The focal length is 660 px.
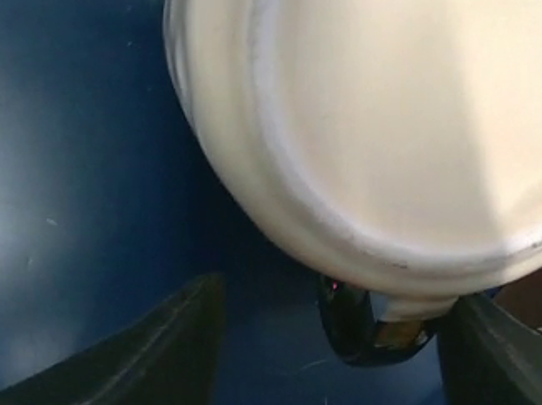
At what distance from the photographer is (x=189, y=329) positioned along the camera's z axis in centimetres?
11.2

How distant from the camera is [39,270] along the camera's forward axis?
180mm

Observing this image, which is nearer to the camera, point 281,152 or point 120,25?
point 281,152

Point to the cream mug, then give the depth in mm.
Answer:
(442, 29), 93 mm

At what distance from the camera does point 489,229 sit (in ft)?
0.33

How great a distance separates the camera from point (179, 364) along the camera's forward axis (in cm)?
10.6

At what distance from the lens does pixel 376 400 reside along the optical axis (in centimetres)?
20.7

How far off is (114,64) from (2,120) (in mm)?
31

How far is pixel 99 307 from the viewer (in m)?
0.18

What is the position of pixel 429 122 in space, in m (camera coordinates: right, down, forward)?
(0.024, -0.012, 0.096)

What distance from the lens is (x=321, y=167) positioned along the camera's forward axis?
0.313ft

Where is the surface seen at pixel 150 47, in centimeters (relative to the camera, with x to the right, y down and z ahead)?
(-3.0, -3.9, 17.0)

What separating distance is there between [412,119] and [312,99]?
0.01 meters

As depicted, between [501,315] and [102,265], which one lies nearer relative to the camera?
[501,315]

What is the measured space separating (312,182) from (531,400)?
0.04 meters

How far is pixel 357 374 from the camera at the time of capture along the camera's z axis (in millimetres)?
204

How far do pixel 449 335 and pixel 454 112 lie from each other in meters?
0.04

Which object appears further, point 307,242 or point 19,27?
point 19,27

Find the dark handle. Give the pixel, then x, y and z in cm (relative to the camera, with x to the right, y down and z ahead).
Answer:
(374,332), at (2.0, 2.5, 12.2)
